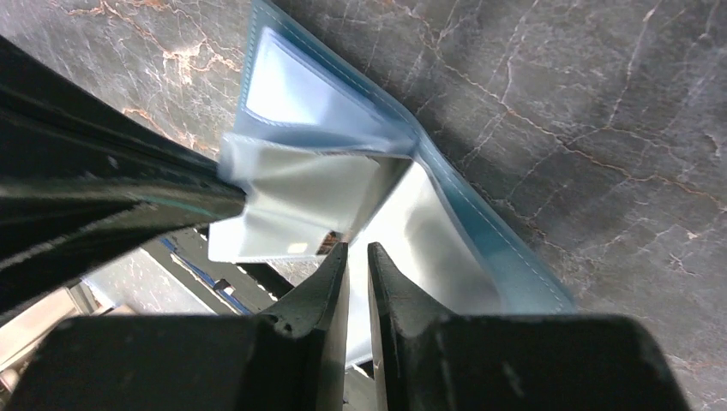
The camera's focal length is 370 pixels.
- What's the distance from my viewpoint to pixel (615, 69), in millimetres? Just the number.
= 98
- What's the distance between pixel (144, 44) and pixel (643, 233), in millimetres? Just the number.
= 246
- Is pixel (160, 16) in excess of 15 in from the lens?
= Nope
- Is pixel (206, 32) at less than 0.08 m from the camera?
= Nope
